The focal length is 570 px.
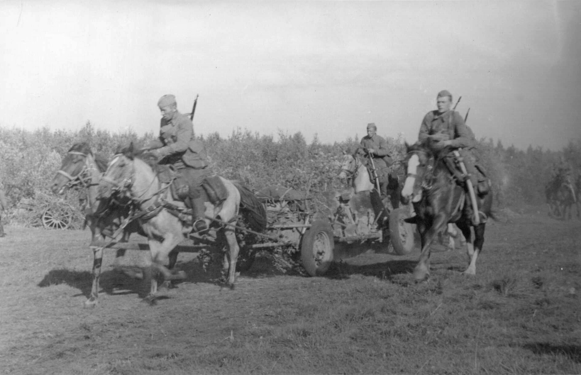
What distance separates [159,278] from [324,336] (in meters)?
4.41

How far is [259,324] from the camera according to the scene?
21.7 feet

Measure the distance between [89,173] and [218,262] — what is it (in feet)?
10.7

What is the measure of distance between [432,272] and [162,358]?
4.98m

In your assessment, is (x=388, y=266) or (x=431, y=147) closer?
(x=431, y=147)

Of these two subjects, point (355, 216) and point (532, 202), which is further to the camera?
point (532, 202)

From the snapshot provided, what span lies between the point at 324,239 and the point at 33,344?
528 cm

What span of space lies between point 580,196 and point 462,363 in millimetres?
24130

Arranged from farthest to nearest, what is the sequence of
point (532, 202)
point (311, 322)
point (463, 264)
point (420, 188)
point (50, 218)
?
point (532, 202), point (50, 218), point (463, 264), point (420, 188), point (311, 322)

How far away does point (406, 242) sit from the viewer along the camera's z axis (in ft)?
41.4

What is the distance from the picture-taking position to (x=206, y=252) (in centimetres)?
1032

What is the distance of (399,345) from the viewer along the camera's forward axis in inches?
215

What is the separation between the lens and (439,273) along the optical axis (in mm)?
8836

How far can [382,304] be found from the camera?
22.6ft

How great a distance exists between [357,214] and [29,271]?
6.48m

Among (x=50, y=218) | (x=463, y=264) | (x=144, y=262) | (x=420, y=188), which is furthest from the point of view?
(x=50, y=218)

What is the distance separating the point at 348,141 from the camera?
23.3 meters

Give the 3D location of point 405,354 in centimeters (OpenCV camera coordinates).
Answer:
(105, 153, 525)

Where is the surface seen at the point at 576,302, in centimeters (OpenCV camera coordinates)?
(333, 133, 667)

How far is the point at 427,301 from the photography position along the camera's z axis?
23.0 ft

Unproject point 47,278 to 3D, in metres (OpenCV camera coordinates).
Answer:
(-4.30, 1.61, 10.14)

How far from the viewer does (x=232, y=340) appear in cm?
592

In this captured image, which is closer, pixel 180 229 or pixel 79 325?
pixel 79 325
